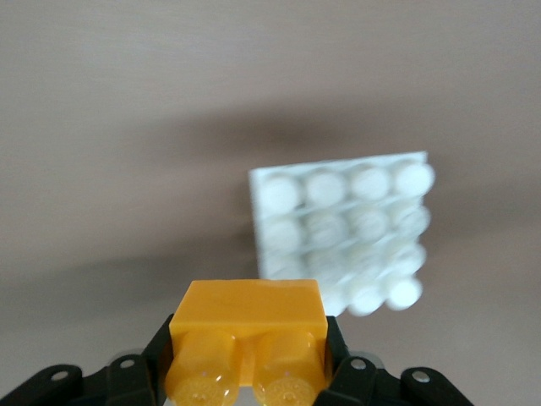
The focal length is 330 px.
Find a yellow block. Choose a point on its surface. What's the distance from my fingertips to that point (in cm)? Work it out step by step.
Where the fingertips would meet: at (252, 330), depth: about 16.4 cm
Yellow block: at (254, 333), depth: about 12.5 cm
Forward = object depth - fingertip depth = 12.5 - 16.4 = -3.9 cm
Right of the fingertips: about 0.3 cm
Down from the fingertips: about -1.4 cm
Distance = sqrt(forward^2 + right^2 + down^2) = sqrt((-3.9)^2 + 0.3^2 + (-1.4)^2) = 4.2 cm
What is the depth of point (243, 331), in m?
0.12
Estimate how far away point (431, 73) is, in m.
0.23
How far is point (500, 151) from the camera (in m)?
0.26
